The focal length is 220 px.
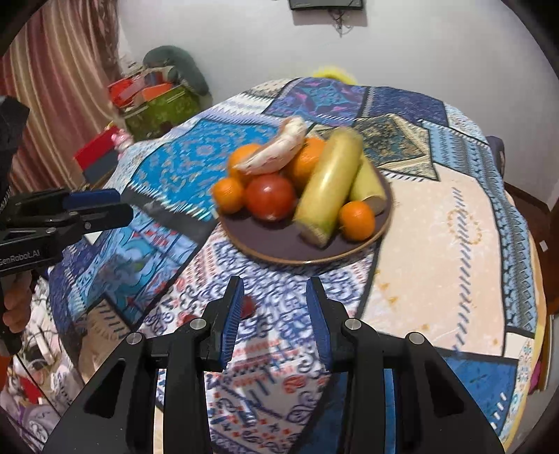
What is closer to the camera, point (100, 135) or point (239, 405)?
point (239, 405)

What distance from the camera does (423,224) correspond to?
19.1 centimetres

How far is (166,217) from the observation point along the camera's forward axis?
0.27 m

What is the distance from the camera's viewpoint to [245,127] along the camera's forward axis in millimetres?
405

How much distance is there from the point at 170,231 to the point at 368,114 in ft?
1.43

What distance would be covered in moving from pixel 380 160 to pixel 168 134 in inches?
17.65

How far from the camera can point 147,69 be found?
108.2cm

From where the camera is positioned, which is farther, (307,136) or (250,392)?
(307,136)

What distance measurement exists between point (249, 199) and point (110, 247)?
0.21 m

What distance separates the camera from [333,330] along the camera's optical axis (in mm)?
74

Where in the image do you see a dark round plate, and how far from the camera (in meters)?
(280, 244), 0.199 meters

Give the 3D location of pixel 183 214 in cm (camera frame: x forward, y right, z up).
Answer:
(25.2, -11.0, 2.2)

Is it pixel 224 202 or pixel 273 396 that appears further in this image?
pixel 224 202

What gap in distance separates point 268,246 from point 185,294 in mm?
91

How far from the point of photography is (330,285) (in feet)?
0.55

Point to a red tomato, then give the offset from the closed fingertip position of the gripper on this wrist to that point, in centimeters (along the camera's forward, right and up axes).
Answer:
[270, 197], offset (6.6, -0.4, 6.7)

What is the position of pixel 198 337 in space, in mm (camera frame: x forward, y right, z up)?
(68, -27, -38)

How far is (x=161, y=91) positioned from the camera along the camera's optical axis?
108.2 cm

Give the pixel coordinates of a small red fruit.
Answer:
(247, 306)

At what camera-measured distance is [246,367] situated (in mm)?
133
